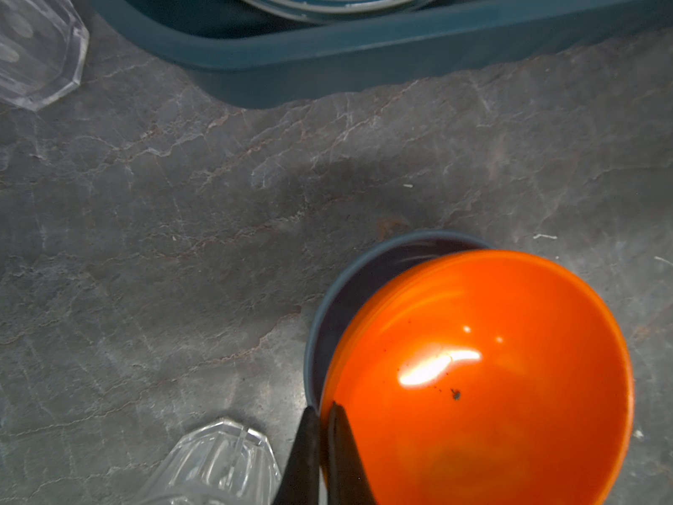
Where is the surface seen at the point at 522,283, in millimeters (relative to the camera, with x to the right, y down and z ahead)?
(71, 11, 112)

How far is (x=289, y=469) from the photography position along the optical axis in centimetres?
6.5

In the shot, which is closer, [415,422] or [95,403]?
[415,422]

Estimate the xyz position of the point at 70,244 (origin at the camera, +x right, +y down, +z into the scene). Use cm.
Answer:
(-14.6, -0.4, 14.8)

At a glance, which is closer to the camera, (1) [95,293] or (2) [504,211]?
(1) [95,293]

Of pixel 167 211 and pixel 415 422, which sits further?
pixel 167 211

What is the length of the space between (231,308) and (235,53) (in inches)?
4.64

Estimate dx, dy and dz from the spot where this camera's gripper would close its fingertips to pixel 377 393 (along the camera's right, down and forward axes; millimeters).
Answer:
(23, 6, 31)

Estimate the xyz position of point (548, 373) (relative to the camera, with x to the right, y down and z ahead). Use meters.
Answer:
(0.090, 0.048, 0.123)

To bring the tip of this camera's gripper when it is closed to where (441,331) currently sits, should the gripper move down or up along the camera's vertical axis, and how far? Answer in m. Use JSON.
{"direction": "up", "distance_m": 0.019}

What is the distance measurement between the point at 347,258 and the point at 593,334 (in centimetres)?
11.0

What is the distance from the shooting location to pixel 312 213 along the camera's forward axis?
16.3 centimetres

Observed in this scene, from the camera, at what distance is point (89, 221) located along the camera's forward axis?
14.8 cm

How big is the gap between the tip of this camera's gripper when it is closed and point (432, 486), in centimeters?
6.9

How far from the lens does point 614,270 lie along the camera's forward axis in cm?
18.7

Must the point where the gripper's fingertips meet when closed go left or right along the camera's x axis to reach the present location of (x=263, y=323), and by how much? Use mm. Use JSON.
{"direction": "left", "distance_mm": 38}

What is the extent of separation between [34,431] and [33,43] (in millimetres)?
196

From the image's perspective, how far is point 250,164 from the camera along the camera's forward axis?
0.517 ft

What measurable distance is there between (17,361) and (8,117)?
12.3 cm

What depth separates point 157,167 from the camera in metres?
0.152

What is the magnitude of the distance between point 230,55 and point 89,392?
18.1cm

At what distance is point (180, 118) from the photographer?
152mm

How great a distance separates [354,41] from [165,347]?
166mm

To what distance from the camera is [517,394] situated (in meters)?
0.128

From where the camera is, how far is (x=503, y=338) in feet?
0.421
